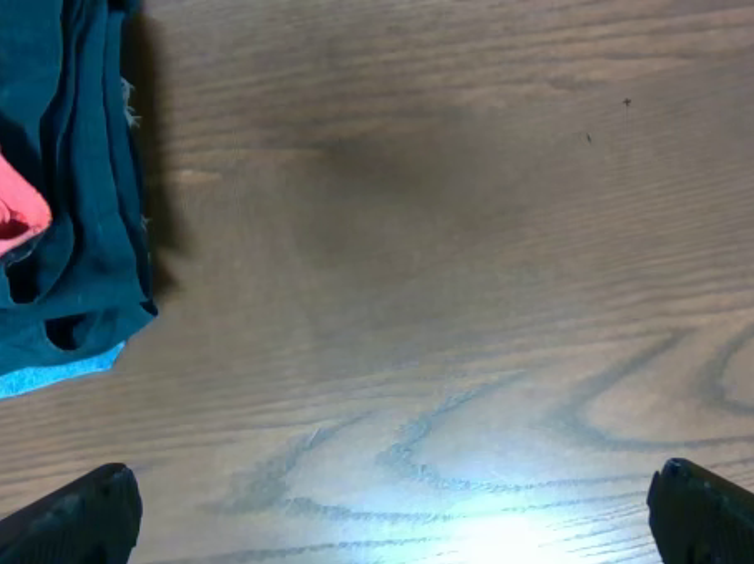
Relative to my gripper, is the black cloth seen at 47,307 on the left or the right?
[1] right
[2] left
2
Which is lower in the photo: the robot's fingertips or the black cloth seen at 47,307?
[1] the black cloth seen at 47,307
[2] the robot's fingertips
2
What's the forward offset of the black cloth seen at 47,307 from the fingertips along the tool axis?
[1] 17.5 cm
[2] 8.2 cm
1
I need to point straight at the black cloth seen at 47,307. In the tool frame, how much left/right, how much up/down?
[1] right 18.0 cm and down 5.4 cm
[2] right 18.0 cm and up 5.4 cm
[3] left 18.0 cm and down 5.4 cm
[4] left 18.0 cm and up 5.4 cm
3
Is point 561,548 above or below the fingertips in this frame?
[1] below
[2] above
1
